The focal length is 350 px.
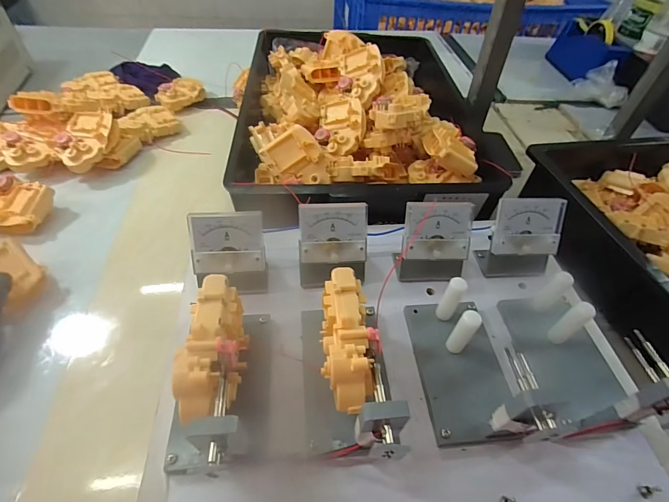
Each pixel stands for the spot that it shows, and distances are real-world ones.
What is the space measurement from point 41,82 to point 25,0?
5.778 ft

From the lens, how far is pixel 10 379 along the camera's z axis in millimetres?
357

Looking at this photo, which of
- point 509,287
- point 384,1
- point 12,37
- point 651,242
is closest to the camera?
point 509,287

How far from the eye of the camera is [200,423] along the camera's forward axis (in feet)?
0.656

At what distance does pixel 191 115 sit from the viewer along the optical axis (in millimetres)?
684

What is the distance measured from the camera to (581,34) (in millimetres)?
883

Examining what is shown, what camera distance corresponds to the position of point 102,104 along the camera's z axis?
0.626 meters

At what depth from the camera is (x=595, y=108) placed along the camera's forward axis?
0.797 m

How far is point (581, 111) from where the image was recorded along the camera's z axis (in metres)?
0.800

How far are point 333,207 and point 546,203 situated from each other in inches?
8.33

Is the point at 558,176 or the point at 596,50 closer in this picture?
the point at 558,176

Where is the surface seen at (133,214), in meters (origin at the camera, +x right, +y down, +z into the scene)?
(-0.285, -0.051, 0.504)

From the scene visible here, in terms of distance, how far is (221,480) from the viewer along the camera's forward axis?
9.71 inches

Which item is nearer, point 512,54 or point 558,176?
point 558,176

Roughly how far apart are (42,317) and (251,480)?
31.4 centimetres

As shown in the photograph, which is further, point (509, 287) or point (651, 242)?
point (651, 242)

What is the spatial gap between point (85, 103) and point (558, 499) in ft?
2.459

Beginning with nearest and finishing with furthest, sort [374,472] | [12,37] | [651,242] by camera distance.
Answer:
[374,472] → [651,242] → [12,37]

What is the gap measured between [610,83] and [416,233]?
76.7cm

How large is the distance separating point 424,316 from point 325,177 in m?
0.207

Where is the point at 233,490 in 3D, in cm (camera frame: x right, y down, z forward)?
(-6.9, 16.5, 24.5)

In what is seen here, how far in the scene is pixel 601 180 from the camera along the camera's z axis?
536mm

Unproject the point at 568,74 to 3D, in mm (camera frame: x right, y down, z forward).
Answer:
(607, -457, 918)
